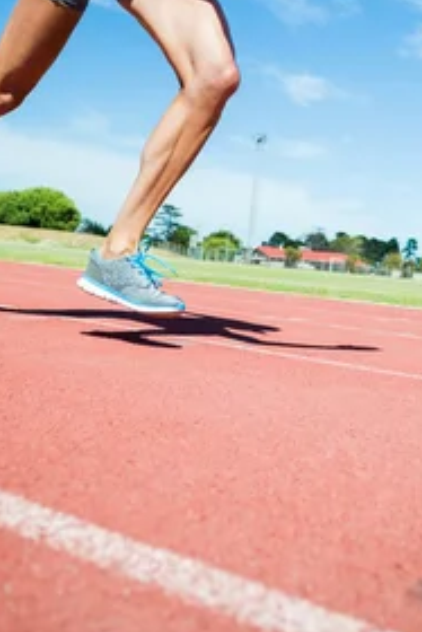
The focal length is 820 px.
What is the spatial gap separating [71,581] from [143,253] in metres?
2.54

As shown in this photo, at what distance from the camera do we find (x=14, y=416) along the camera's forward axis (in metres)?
2.15

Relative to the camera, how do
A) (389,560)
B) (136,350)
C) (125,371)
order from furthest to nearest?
(136,350) → (125,371) → (389,560)

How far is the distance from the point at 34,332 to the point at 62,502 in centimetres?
225

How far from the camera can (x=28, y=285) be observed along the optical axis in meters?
7.75

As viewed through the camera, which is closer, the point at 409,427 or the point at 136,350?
the point at 409,427

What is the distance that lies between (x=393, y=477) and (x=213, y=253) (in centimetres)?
7174

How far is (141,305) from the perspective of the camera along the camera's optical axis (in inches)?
141

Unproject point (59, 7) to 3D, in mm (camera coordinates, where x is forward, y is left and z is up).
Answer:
(3564, 684, 1381)

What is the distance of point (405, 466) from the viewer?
1.99 metres

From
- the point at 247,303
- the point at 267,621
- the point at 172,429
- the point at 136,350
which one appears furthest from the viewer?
the point at 247,303

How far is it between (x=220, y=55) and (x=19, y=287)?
13.7 ft

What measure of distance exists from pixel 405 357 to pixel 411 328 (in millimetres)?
2986

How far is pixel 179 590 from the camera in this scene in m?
1.21

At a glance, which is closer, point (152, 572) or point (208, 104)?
point (152, 572)

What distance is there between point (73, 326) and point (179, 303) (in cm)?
77

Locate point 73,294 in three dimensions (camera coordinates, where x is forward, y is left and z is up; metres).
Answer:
(6.89, 1.12, 0.20)

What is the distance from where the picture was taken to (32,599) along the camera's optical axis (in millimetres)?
1178

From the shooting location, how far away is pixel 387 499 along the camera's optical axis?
67.1 inches

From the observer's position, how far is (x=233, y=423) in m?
2.28

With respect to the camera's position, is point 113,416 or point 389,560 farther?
point 113,416

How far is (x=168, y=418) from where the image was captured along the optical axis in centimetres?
225

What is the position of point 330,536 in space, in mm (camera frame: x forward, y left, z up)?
(1469, -207, -368)
